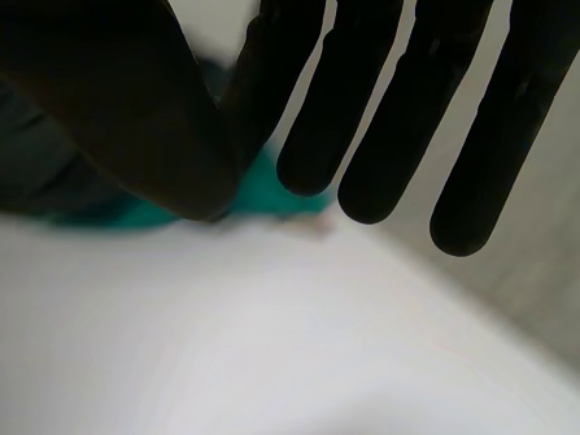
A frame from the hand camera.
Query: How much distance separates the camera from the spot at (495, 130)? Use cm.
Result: 12.5 cm
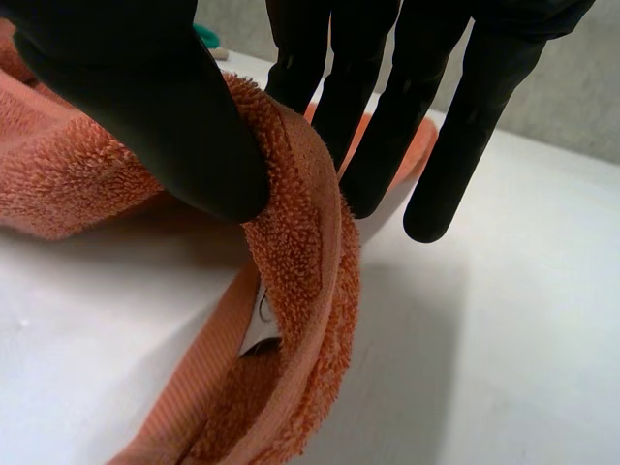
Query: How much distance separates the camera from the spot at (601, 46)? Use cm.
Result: 49.7 cm
